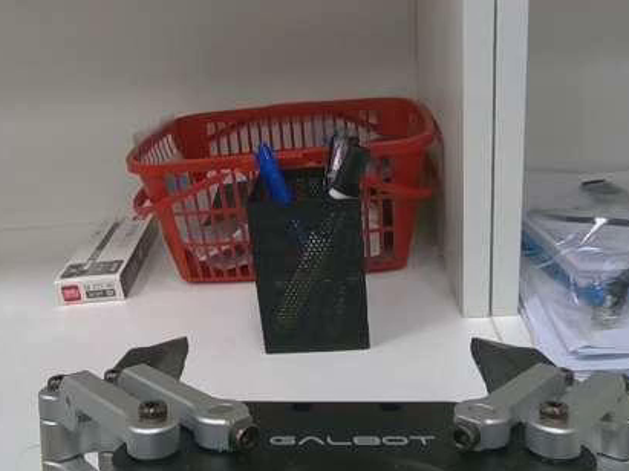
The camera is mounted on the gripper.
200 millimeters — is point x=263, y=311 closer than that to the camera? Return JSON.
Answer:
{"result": false}
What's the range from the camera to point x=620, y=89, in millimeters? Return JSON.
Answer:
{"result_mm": 592}
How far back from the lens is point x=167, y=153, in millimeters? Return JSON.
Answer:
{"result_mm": 558}
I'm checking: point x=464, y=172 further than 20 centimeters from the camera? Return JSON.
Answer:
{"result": true}
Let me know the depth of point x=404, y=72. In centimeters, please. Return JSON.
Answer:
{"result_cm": 58.7}
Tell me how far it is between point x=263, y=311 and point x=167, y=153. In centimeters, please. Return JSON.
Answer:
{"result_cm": 23.1}
